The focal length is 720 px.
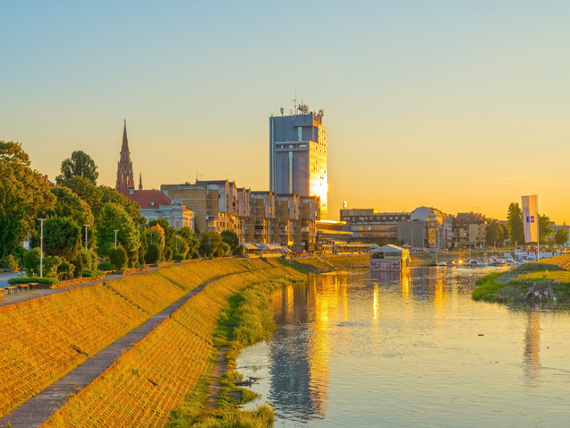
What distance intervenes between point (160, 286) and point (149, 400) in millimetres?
44873

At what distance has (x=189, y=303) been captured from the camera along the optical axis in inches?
2694

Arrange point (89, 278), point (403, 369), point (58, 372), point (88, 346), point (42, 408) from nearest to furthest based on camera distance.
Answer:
point (42, 408), point (58, 372), point (88, 346), point (403, 369), point (89, 278)

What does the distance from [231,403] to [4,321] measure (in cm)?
1253

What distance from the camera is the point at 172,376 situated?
40.0 meters

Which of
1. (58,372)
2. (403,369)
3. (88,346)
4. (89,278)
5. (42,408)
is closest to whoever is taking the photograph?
(42,408)

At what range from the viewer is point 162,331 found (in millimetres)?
49563

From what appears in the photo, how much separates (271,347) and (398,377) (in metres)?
13.3

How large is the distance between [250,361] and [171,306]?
1604 cm

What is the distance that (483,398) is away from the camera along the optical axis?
138ft

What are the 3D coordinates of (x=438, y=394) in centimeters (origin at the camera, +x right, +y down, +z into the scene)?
(896, 1058, 4274)

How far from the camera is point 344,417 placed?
37646 millimetres

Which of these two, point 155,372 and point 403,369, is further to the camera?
point 403,369

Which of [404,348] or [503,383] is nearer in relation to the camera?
[503,383]

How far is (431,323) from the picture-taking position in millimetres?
73931

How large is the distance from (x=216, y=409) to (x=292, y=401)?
554 cm

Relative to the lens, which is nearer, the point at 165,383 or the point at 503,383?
the point at 165,383

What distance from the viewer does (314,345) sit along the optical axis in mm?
59329

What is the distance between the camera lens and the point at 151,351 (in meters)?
42.6

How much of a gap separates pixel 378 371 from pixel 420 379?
340 centimetres

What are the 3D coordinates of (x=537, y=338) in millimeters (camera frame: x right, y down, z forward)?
(21673, 10743, 63112)

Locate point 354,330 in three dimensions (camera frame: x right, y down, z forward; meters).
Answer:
(6.54, 10.99, 68.12)

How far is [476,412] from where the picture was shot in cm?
3911
